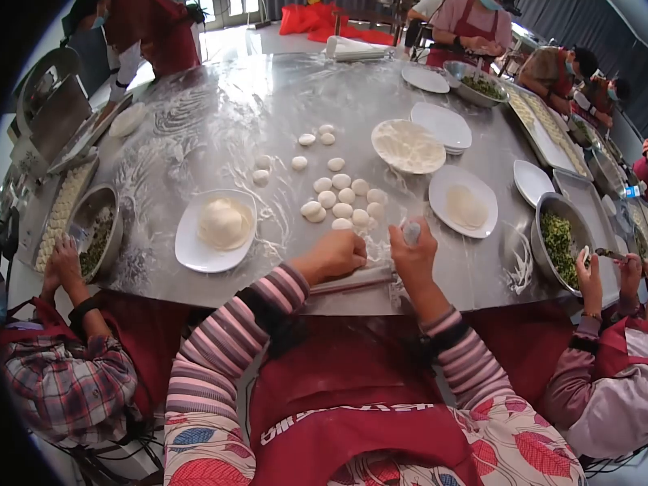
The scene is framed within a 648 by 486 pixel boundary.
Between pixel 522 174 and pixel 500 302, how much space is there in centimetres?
40.8

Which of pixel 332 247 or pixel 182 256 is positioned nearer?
pixel 332 247

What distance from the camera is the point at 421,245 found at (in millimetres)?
347

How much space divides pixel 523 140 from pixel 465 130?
0.362 metres

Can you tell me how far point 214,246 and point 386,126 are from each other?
1.519 feet

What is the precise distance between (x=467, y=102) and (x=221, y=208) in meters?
0.894

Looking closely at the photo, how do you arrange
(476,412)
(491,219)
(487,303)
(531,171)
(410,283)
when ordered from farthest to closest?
1. (531,171)
2. (491,219)
3. (487,303)
4. (410,283)
5. (476,412)

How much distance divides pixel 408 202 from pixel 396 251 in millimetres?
187

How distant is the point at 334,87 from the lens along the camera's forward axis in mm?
686

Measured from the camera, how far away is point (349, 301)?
1.427ft

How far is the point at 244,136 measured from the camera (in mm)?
597

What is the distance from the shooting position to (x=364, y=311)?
43.6 cm

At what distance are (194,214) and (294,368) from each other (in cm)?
36.7

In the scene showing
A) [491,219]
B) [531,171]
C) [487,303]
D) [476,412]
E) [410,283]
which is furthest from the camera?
[531,171]

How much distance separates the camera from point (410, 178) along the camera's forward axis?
0.538 m

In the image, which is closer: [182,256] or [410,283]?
[410,283]

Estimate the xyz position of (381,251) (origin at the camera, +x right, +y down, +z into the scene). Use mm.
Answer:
(110, 17, 465)

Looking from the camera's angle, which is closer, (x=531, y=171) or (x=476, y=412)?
(x=476, y=412)

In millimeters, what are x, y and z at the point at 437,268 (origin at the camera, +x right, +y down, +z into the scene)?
(221, 51, 448)

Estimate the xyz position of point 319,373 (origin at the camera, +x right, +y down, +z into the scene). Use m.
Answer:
(-0.013, 0.214, 0.373)

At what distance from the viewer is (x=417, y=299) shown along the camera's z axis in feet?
1.182

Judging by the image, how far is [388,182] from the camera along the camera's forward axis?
0.529 meters

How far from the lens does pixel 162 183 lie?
1.766 feet
